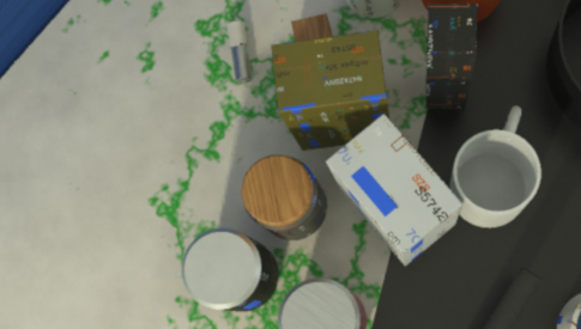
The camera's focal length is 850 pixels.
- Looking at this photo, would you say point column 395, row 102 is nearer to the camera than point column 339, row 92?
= no
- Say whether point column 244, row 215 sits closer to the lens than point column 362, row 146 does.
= no
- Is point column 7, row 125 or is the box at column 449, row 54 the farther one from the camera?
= point column 7, row 125
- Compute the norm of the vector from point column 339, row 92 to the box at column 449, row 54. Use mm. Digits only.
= 100
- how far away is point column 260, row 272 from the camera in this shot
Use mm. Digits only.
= 775
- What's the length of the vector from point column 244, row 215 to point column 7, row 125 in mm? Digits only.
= 285
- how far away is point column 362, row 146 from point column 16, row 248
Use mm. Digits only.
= 413
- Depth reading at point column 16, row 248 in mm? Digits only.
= 926
